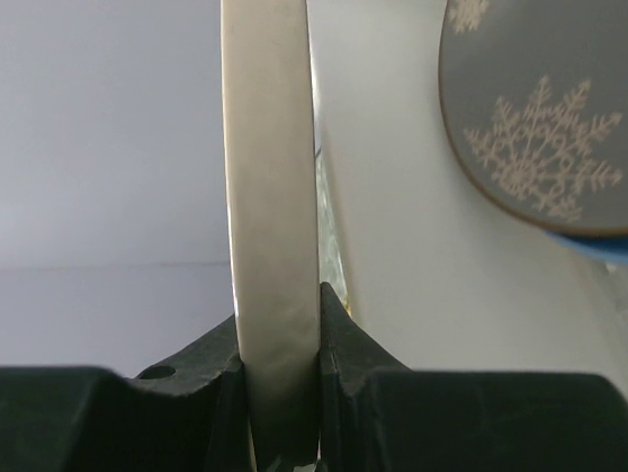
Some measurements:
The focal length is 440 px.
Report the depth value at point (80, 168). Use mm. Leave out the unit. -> 658
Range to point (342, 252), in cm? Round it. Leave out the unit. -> 23
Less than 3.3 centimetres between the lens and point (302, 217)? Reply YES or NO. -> NO
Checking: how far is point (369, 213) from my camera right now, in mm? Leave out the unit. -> 236
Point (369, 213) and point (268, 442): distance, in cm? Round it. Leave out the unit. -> 16
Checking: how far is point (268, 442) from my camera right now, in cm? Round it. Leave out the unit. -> 9
